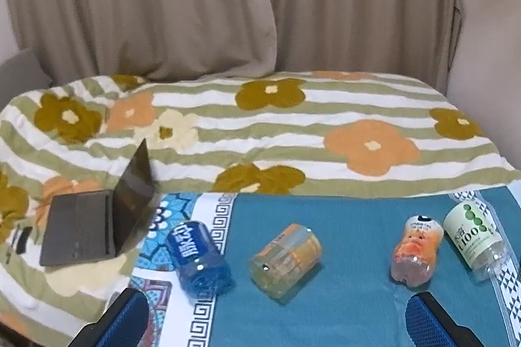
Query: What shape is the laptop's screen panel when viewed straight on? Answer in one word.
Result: Rectangular
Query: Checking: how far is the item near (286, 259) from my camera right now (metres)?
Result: About 0.354 m from the camera.
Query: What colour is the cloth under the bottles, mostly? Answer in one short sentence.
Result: The cloth is mostly teal blue.
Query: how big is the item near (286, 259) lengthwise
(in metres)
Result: I make the item near (286, 259) about 0.094 m.
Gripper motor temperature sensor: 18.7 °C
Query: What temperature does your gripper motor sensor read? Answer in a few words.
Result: 18.7 °C
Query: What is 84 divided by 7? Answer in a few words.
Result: 12
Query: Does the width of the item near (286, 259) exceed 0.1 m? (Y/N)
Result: N
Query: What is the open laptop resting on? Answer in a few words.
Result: the bed
